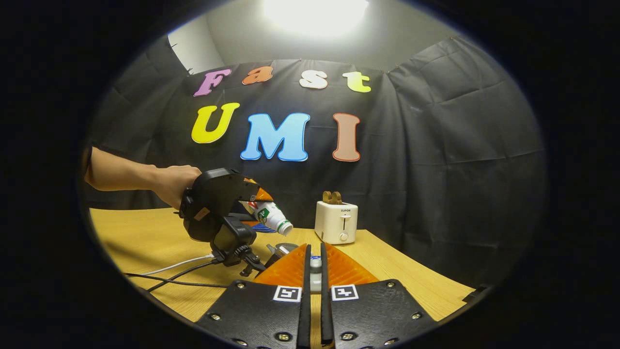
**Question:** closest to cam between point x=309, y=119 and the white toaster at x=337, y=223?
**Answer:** the white toaster at x=337, y=223

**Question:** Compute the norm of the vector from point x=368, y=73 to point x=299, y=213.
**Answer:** approx. 1224 mm

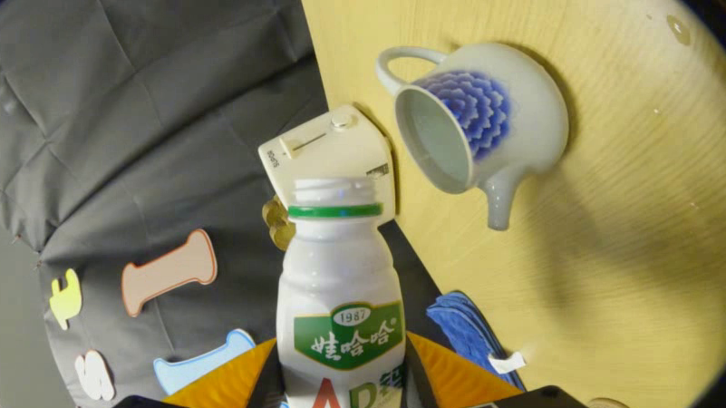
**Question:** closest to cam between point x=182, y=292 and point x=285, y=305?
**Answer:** point x=285, y=305

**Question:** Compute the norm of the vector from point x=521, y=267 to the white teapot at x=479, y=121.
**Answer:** approx. 188 mm

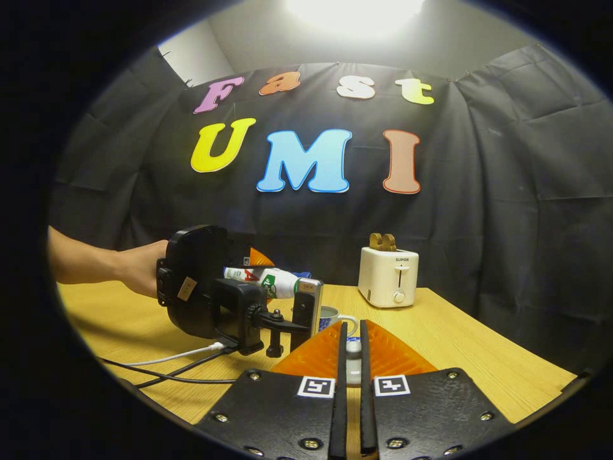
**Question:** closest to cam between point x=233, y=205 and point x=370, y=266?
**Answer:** point x=370, y=266

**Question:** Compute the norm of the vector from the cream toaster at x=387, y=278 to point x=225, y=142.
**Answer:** approx. 916 mm

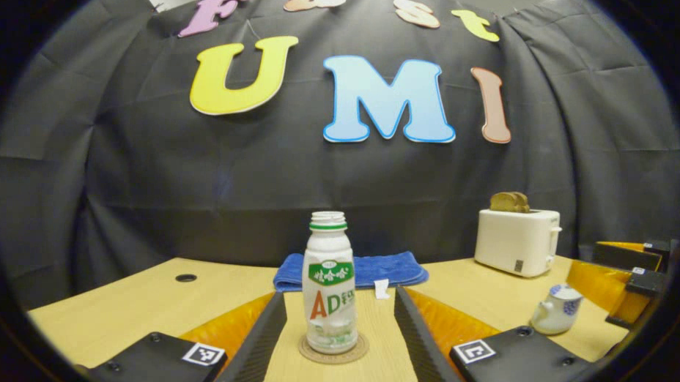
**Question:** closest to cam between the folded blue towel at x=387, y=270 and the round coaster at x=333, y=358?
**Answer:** the round coaster

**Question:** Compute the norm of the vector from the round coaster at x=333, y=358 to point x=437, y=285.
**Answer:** approx. 304 mm

